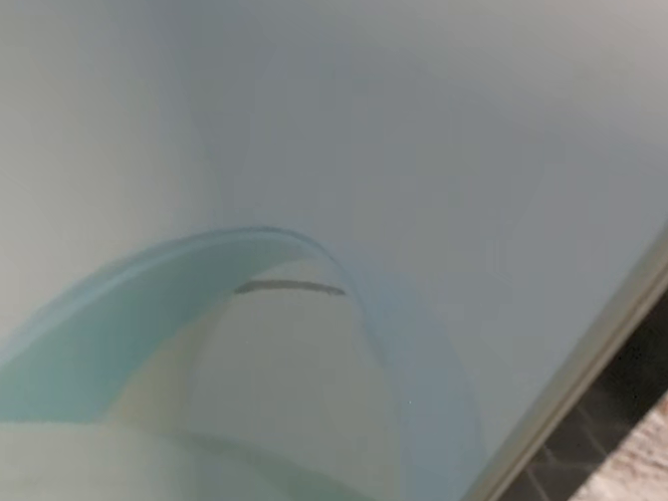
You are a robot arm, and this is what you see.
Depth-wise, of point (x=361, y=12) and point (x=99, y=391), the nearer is point (x=99, y=391).
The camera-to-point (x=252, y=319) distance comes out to 5 inches.
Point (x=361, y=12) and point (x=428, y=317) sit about 3 inches from each other.
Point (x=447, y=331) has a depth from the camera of 5 inches.
